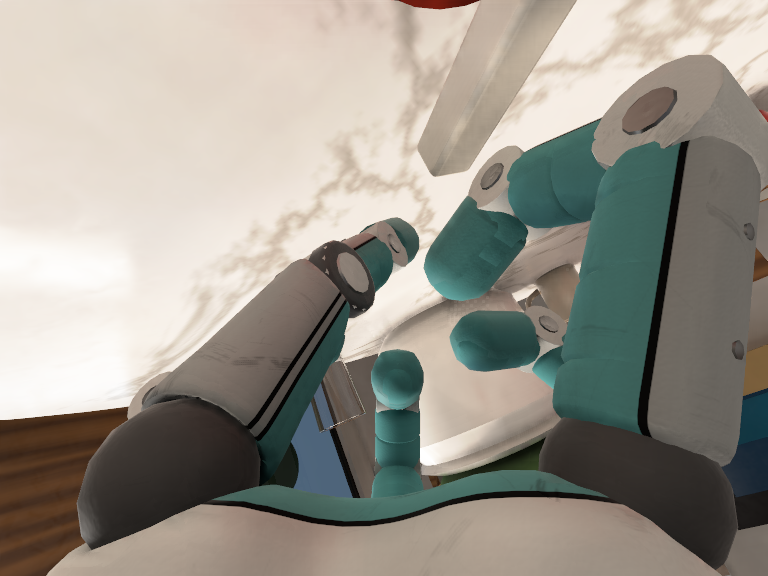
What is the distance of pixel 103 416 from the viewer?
91.6cm

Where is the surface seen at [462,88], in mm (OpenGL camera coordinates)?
(17, 44, -83)

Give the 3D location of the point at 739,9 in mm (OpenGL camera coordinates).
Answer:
(207, 162, -221)

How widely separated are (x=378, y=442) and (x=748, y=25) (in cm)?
33.7

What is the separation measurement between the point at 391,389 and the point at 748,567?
349.6 centimetres

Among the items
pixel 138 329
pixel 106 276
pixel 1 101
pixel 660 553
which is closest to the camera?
pixel 660 553

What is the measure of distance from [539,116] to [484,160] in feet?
0.135

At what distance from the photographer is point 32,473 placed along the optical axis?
0.767 m

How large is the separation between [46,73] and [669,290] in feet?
0.537

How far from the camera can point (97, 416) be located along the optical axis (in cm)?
90.6

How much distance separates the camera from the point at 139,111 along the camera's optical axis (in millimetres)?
135

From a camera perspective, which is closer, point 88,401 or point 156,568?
point 156,568

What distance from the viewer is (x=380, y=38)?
5.77 inches

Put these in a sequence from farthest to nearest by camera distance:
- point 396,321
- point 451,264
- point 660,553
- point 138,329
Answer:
1. point 396,321
2. point 138,329
3. point 451,264
4. point 660,553

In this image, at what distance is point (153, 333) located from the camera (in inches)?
11.56

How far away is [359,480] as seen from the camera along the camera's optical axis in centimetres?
337.0

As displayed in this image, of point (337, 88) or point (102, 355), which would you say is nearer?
point (337, 88)

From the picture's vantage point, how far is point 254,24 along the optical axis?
0.124 metres

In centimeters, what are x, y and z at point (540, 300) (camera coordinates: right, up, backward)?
(123.6, -9.9, -300.0)

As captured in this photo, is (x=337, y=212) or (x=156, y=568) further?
(x=337, y=212)

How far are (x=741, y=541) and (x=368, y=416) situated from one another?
270.2 cm

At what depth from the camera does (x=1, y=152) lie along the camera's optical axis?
128mm

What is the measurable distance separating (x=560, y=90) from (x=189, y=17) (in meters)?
0.197
